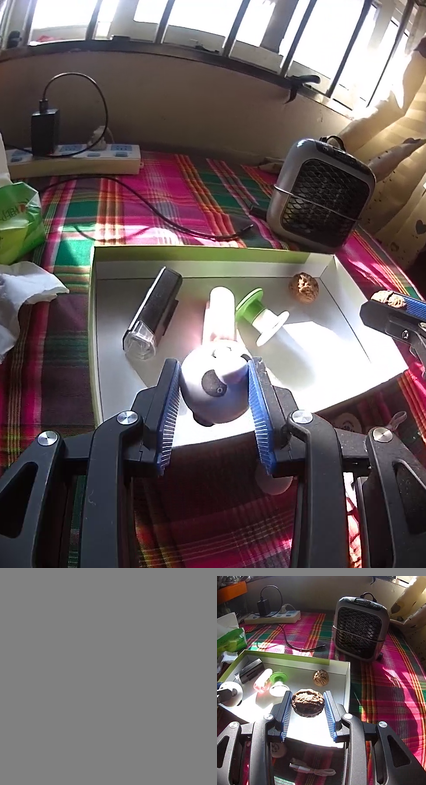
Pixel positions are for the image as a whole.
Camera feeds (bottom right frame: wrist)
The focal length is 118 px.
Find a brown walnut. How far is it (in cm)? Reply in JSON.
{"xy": [308, 704], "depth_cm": 10.1}
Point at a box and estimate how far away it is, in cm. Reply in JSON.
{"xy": [288, 659], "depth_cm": 23.9}
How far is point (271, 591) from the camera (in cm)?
52.1
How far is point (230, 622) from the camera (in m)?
0.30
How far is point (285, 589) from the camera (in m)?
0.50
